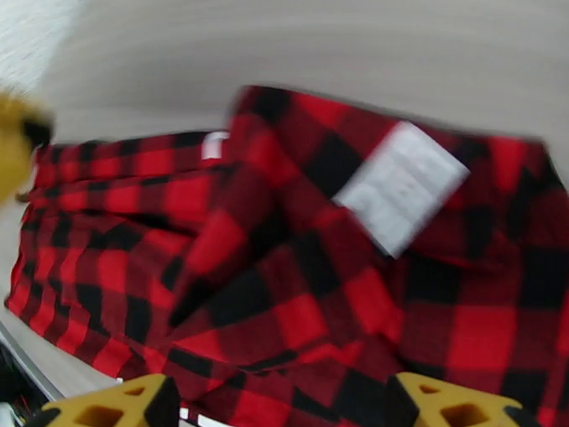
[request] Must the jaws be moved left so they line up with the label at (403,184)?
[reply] No.
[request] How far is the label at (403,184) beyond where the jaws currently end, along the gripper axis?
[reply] About 0.135 metres.
